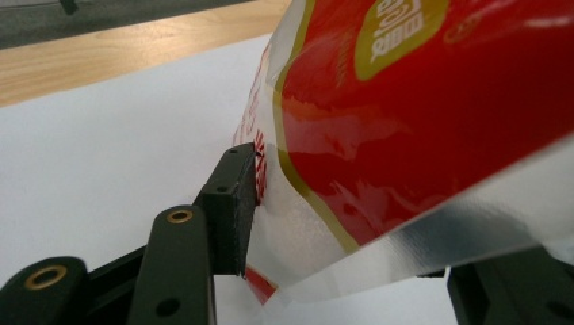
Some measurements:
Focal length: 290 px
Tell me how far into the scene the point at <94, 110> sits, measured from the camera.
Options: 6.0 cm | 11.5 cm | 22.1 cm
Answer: 22.1 cm
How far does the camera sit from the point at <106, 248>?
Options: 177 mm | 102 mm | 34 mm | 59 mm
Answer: 177 mm
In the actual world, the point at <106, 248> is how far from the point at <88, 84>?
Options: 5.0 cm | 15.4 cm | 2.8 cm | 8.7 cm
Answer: 15.4 cm
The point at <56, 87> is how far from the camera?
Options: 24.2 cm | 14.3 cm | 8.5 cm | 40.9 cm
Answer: 24.2 cm
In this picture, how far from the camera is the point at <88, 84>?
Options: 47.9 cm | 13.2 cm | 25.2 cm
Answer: 25.2 cm
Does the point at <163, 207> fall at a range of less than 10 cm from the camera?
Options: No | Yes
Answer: No
